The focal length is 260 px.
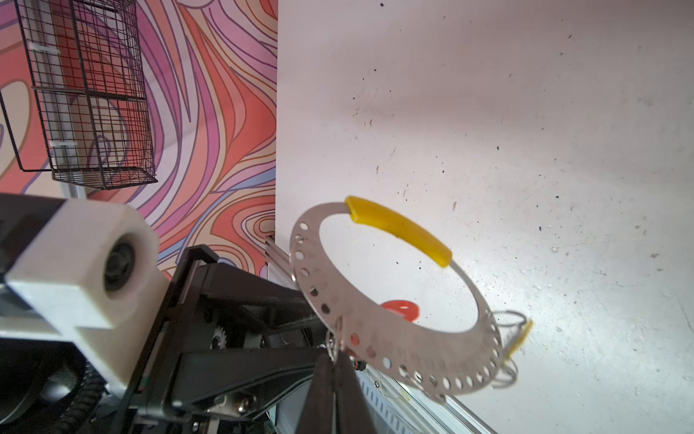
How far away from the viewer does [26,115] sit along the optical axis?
37.8cm

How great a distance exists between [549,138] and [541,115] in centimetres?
2.0

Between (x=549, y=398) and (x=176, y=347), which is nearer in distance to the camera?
(x=176, y=347)

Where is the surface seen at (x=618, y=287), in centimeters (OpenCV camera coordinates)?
(20.7, 5.0, 21.6)

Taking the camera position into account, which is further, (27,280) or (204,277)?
(204,277)

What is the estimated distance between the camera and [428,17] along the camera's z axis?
305 mm

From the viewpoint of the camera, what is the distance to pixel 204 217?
60.0 centimetres

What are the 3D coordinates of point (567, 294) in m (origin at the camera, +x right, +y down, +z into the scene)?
(0.189, 0.063, 0.240)

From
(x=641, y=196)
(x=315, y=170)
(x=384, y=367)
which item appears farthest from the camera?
(x=315, y=170)

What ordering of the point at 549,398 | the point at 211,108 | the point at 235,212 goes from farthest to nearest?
the point at 235,212, the point at 211,108, the point at 549,398

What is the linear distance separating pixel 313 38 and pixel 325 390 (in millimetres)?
526

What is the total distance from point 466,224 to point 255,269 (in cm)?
58.8

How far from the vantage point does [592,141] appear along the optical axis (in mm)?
218

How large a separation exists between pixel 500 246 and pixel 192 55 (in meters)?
0.62

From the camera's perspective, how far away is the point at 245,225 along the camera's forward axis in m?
0.67

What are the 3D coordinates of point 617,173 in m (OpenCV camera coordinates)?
(0.200, -0.031, 0.210)

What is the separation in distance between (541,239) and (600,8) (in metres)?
0.17

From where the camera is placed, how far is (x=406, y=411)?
1.279 feet

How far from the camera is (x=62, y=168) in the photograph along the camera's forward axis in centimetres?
40.3

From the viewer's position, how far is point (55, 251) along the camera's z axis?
0.07 m

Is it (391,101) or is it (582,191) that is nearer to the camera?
(582,191)

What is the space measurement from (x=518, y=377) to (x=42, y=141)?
2.391ft

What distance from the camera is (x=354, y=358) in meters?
0.10
